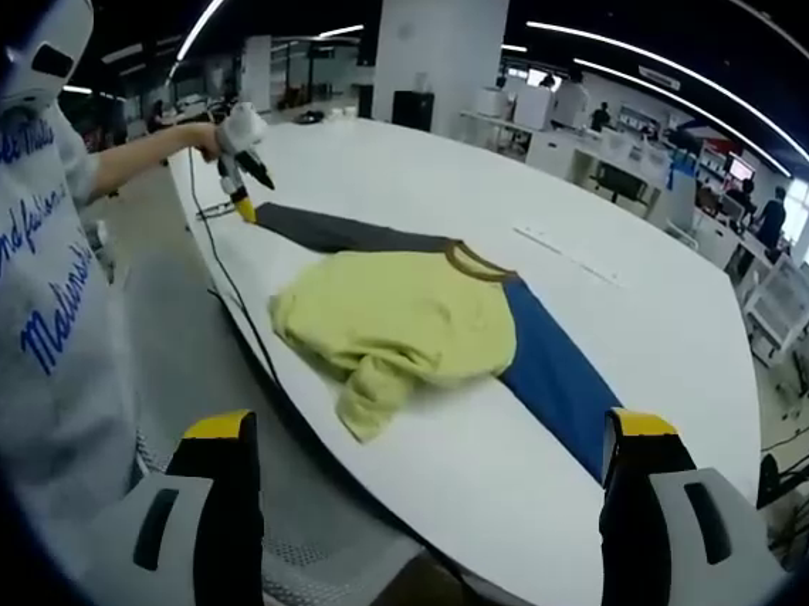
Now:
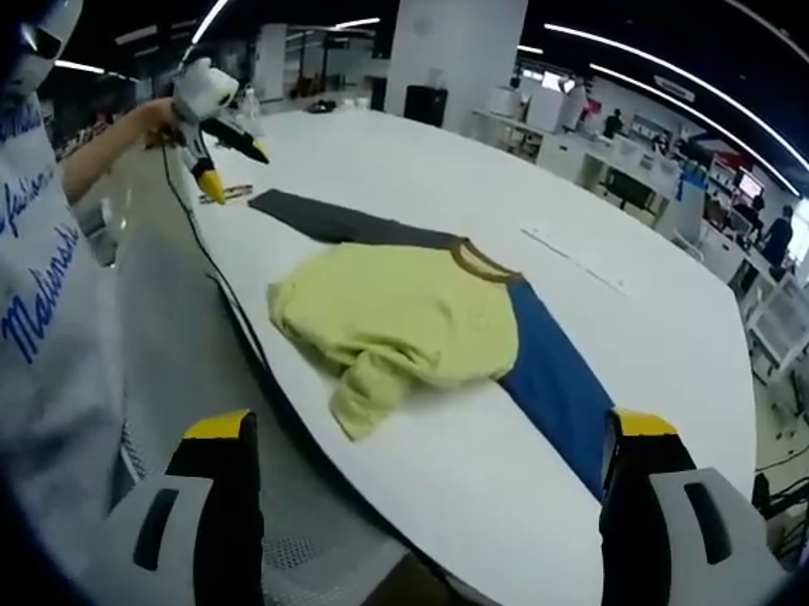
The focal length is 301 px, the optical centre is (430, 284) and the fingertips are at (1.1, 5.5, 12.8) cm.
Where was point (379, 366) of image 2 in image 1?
[382, 369]
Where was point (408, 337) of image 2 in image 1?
[408, 339]
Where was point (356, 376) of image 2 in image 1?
[361, 381]
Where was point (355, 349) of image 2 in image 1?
[358, 354]
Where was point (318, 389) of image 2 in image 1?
[324, 394]
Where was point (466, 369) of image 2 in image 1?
[466, 368]
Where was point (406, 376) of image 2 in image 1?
[409, 377]
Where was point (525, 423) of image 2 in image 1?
[527, 416]
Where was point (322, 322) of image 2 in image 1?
[325, 330]
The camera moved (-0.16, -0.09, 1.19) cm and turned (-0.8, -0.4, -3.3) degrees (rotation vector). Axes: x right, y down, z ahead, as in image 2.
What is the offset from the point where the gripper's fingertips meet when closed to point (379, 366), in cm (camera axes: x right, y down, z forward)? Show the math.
Same point in image 1: (382, 369)
Lens distortion: small
Without the rotation = (382, 369) rotated by (0.8, 0.4, 3.3) degrees = (380, 362)
Parallax in y = 362 − 366 = -4 px, too small to triangulate
Depth ≈ 28.5 cm
Right of the camera ≈ -5.0 cm
Down from the camera ≈ 8.1 cm
From the fingertips = (right, down, depth) − fingertips = (-5.0, 8.1, 28.5) − (1.1, 5.5, 12.8) = (-6.1, 2.6, 15.7) cm
Would closing now pinch that exact spot? no
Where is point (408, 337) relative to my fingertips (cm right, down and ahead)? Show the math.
Same point in image 1: (408, 339)
Lens distortion: small
Without the rotation = (408, 339) rotated by (0.8, 0.4, 3.3) degrees = (407, 333)
Parallax in y = 333 − 337 = -4 px, too small to triangulate
Depth ≈ 33.1 cm
Right of the camera = (x − centre x) × depth ÷ focal length = (408 − 430) × 33.1 ÷ 301 = -2.4 cm
Down from the camera = (y − centre y) × depth ÷ focal length = (337 − 284) × 33.1 ÷ 301 = 5.8 cm
From the fingertips = (right, down, depth) − fingertips = (-2.4, 5.8, 33.1) − (1.1, 5.5, 12.8) = (-3.5, 0.3, 20.3) cm
Would closing now pinch that exact spot? no
